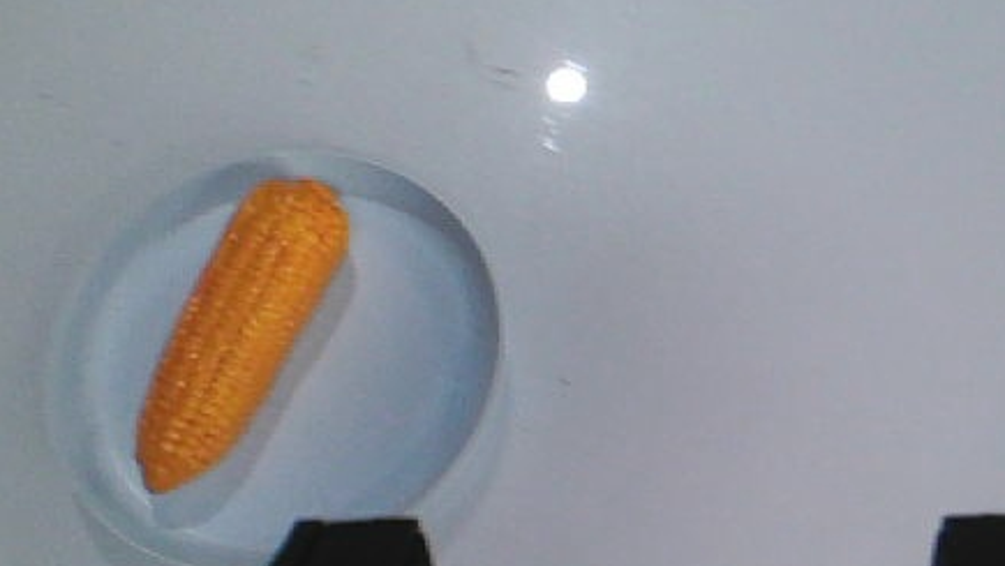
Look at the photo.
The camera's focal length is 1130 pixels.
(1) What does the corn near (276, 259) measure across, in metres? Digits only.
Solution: 0.042
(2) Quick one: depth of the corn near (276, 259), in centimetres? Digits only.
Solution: 45.8
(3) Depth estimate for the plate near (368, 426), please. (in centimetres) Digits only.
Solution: 48.2
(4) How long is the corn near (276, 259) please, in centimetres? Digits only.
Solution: 13.9
